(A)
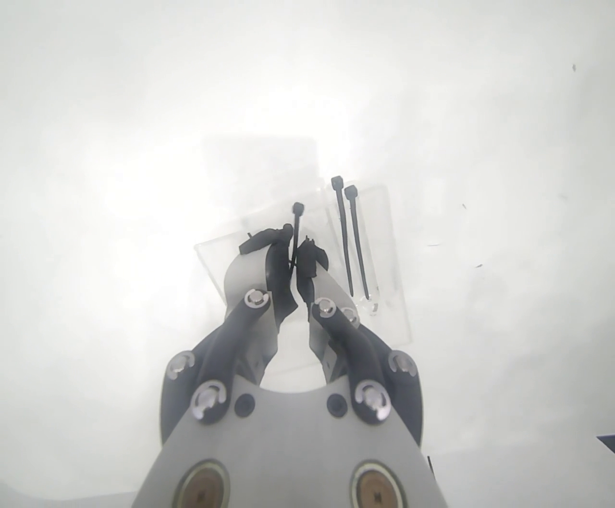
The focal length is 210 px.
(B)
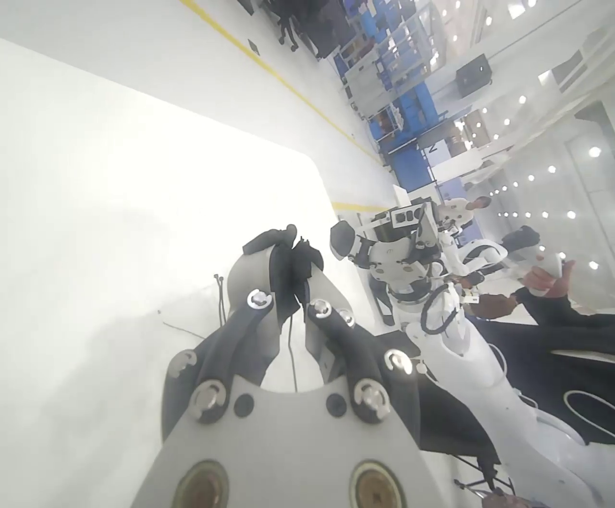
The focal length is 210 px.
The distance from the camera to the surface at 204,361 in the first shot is 7 cm.
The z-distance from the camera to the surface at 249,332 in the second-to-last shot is 8 cm.
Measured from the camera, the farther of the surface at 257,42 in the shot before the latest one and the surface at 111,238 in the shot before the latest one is the surface at 111,238 in the shot before the latest one.
